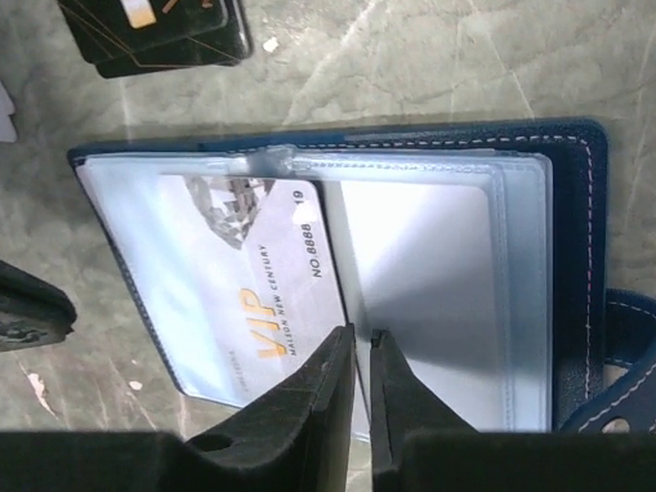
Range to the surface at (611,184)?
Approx. 113mm.
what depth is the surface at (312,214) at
Approx. 143mm.
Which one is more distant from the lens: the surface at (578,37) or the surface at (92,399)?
The surface at (92,399).
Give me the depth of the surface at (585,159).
Approx. 110mm.
